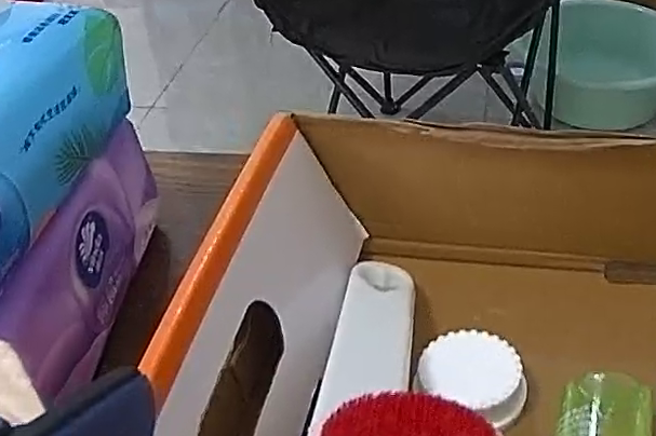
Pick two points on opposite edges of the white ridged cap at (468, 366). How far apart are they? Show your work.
Real size ≈ 4.0 cm
Endpoints: (427, 347), (526, 395)
Apparent size = √((526 - 427)² + (395 - 347)²) = 110 px
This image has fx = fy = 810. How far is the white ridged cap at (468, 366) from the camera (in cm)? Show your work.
Depth = focal length · real size / apparent size = 810 · 4.0 / 110 = 29.5 cm
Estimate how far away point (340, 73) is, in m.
1.417
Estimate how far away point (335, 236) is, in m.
0.333
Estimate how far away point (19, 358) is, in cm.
24.9
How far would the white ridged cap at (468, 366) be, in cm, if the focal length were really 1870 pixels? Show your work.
Depth = focal length · real size / apparent size = 1870 · 4.0 / 110 = 68.0 cm
